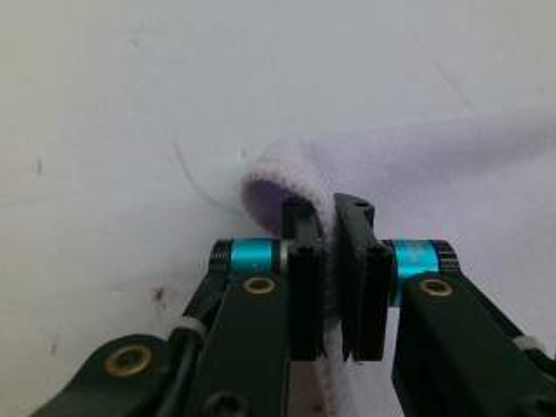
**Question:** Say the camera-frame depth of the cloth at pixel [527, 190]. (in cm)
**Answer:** 16.1 cm

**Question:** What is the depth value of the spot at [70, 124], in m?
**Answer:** 0.130 m

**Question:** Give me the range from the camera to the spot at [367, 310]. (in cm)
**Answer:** 7.8 cm

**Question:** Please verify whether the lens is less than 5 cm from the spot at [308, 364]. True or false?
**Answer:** False

